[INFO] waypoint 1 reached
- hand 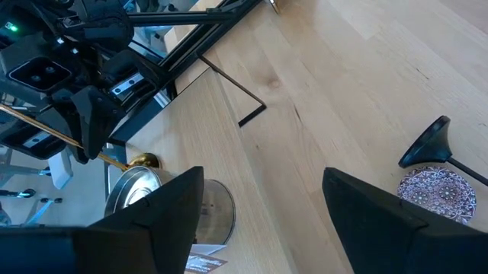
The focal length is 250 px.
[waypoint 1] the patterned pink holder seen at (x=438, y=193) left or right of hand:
right
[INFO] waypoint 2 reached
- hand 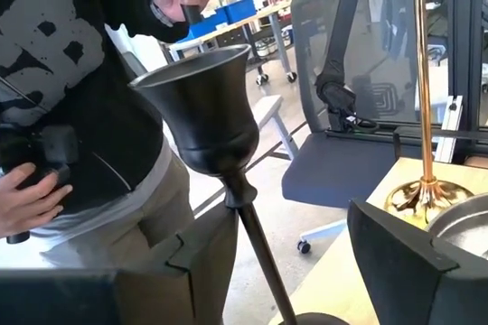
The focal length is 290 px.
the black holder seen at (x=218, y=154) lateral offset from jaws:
left by 2.5 cm
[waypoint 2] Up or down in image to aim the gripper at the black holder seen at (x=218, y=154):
up
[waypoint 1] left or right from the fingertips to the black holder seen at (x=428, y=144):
right
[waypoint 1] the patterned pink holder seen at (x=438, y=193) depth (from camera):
24.5 cm
